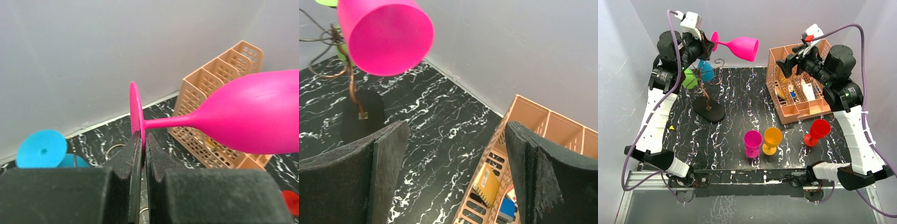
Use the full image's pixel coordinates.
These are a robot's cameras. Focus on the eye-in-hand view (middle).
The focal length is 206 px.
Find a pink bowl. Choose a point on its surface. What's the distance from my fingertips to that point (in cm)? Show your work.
Where the fingertips would meet: pixel (454, 124), depth ≈ 14.9 cm
Pink bowl: pixel (382, 26), depth ≈ 20.0 cm
Ahead = object depth − fingertip depth = 20.0 − 14.9 = 5.1 cm
Right of the fingertips ≈ -7.4 cm
Down from the fingertips ≈ -9.0 cm
Total distance = √(ahead² + right² + down²) = √(5.1² + (-7.4)² + (-9.0)²) = 12.7 cm
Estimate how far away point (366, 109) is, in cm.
66.6
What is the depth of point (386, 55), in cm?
21.3
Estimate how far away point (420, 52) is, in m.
0.227
